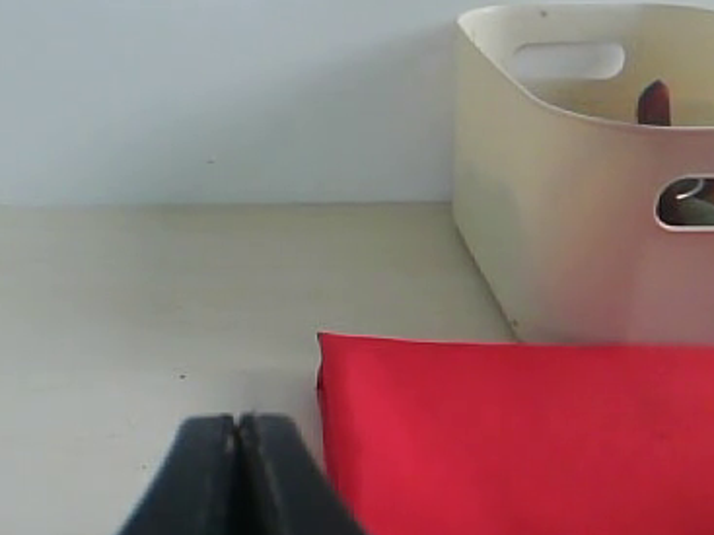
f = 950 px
Question: How far are the tips of the gripper jaws from the cream bin at <642, 232>?
Answer: 40.0 cm

